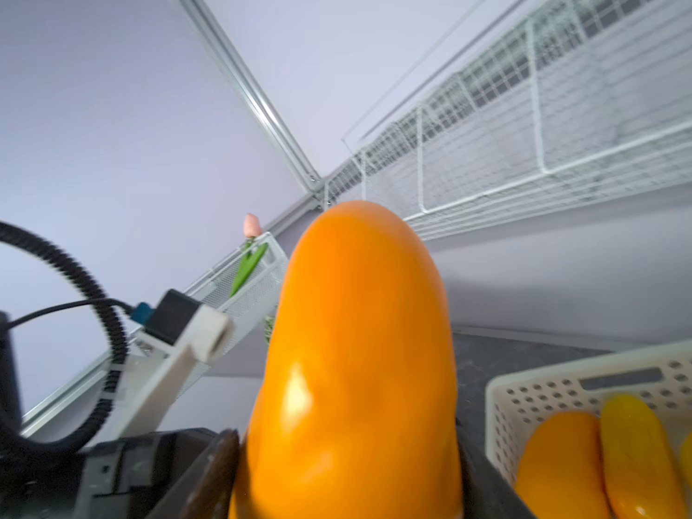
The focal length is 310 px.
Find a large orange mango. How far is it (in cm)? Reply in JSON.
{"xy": [361, 368], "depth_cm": 7.0}
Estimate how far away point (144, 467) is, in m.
0.14
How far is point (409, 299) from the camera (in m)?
0.08
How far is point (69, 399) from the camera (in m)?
0.50
